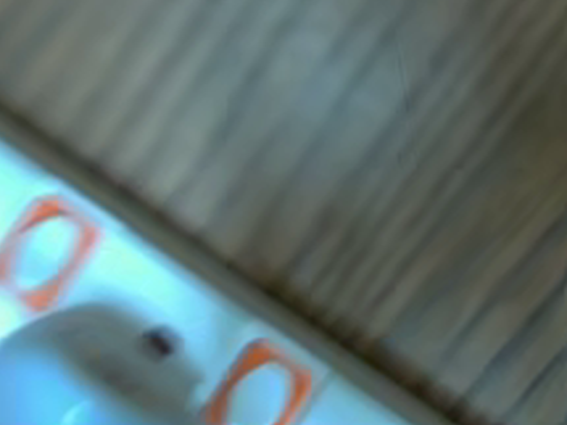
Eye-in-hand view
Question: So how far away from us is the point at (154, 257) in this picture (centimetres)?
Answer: About 18.7 centimetres.

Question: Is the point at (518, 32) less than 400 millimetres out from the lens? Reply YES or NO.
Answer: YES

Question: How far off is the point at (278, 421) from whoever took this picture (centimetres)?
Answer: 18.2 centimetres or so.

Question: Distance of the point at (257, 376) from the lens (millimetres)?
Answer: Somewhere near 183 millimetres.

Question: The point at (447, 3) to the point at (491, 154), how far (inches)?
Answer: About 1.4 inches apart.

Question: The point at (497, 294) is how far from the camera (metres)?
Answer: Approximately 0.192 metres.

